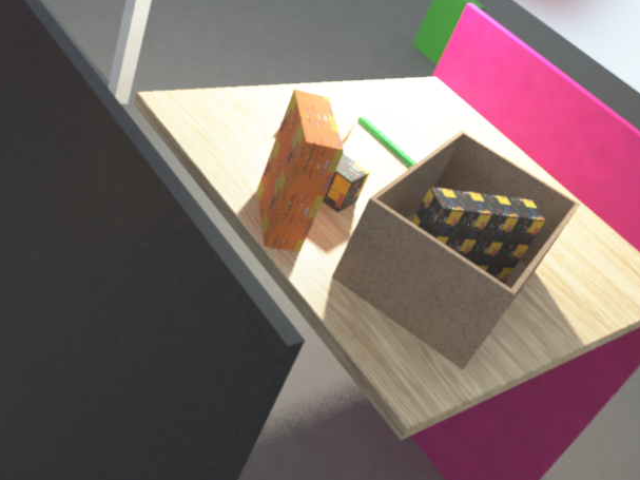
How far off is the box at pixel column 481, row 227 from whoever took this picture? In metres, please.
1.33 m
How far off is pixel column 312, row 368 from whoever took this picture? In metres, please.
2.48 m
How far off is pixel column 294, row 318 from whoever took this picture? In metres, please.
2.62 m
